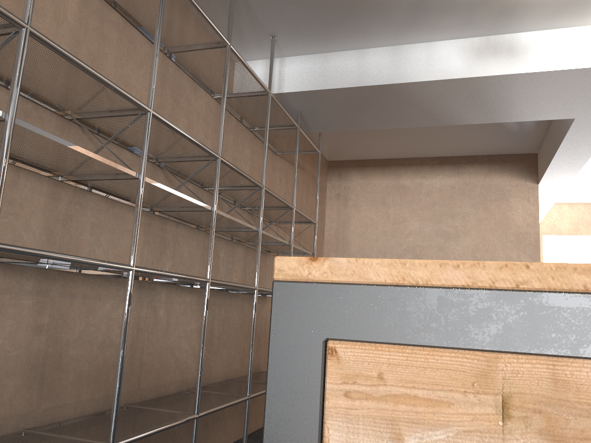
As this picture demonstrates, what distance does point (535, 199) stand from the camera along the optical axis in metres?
5.03

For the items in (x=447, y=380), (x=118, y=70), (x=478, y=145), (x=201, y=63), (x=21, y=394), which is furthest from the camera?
(x=478, y=145)

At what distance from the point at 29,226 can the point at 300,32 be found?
1911 mm

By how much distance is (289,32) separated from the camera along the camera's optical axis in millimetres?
3012

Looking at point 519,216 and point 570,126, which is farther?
point 519,216

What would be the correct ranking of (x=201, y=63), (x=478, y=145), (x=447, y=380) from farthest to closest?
(x=478, y=145)
(x=201, y=63)
(x=447, y=380)

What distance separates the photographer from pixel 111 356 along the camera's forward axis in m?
2.21

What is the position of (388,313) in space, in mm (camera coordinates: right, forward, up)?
(84, 465, -85)

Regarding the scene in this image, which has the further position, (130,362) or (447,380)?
(130,362)

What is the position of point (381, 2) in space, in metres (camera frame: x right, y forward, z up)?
(0.45, 2.67, 1.14)

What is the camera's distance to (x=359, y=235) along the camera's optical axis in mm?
5497

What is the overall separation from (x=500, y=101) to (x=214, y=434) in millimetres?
2717

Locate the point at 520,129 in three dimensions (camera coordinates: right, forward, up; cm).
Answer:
(198, 451, 80)

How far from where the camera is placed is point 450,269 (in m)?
0.46

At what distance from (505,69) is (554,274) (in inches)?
109

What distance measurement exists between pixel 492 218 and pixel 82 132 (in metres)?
4.19

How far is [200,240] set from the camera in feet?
9.73

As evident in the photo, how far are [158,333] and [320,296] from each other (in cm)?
224

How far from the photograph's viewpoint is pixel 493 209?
513cm

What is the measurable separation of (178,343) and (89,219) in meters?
0.96

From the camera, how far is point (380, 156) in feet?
18.0

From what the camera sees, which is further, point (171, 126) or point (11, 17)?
point (171, 126)

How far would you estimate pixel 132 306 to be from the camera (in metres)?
2.35
